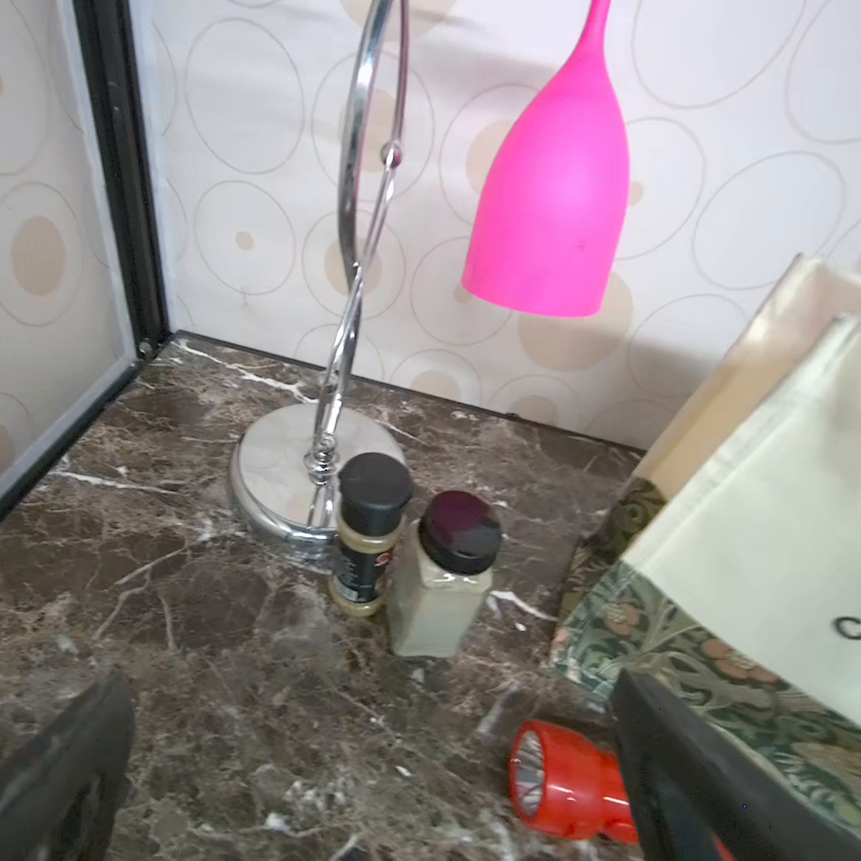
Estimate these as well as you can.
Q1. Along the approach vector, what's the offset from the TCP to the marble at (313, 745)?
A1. That'd be 9.8 cm.

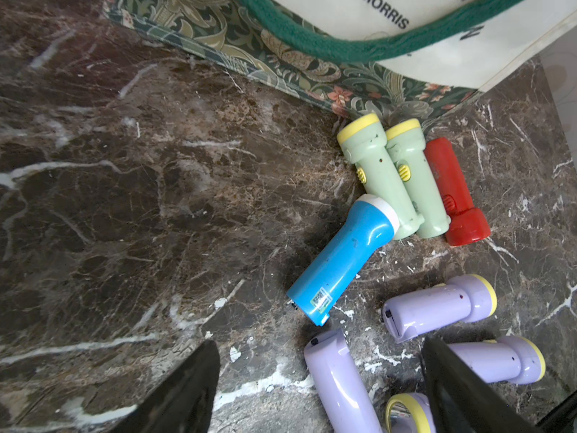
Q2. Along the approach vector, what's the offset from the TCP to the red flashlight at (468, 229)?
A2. That'd be 17.4 cm.

